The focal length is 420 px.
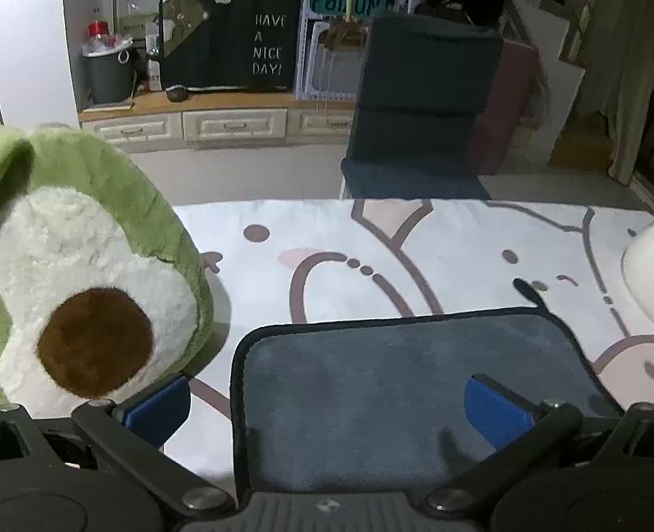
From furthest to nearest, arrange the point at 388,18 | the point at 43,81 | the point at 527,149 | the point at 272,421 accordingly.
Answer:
the point at 527,149 > the point at 43,81 > the point at 388,18 > the point at 272,421

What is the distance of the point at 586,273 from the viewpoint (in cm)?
41.8

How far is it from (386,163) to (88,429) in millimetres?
1142

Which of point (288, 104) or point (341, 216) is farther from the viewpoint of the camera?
point (288, 104)

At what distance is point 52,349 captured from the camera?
0.621 ft

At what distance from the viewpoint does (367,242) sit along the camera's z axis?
40.2 centimetres

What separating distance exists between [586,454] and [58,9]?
2005mm

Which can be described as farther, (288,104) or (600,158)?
(600,158)

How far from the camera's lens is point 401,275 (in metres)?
0.376

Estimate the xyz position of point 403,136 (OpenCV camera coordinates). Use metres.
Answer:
(0.212, -0.359, 1.102)

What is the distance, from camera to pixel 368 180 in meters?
1.079

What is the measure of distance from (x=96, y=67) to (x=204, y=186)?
801 millimetres

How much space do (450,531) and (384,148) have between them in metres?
1.137

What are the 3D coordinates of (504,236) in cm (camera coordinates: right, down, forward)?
(20.0, -3.4, 44.1)

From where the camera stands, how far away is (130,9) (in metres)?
1.698

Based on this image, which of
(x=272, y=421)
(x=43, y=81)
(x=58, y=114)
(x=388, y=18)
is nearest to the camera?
(x=272, y=421)

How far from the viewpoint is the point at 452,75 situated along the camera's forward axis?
0.987m

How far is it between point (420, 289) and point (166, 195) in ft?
4.935

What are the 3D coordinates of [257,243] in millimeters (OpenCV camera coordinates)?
(-64, -21, 381)

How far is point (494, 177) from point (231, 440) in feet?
7.076

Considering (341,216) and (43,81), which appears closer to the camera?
(341,216)

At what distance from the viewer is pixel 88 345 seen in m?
0.202

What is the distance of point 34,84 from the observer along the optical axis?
1428 millimetres
